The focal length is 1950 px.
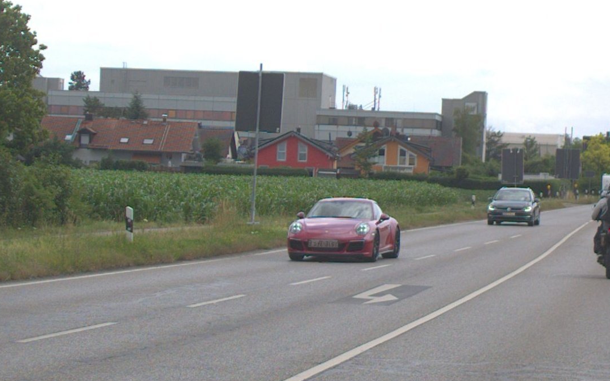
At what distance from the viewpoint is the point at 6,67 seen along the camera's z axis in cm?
5527

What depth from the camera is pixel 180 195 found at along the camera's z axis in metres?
63.6

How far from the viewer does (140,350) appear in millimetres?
17060

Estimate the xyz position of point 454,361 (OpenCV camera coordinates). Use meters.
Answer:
(1.30, 1.48, 16.97)

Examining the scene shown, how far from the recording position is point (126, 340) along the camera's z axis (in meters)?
18.1

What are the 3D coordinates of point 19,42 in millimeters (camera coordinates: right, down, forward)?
(-8083, -4163, 54857)

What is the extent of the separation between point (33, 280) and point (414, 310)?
6682mm

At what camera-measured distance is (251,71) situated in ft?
168

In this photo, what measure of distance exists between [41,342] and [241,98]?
33655 mm

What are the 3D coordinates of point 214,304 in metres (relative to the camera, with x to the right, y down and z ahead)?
(-1.11, 1.39, 23.76)

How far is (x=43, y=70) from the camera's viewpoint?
2216 inches

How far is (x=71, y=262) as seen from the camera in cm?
3122

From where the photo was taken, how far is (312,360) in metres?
16.6

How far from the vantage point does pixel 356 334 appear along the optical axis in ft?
65.0
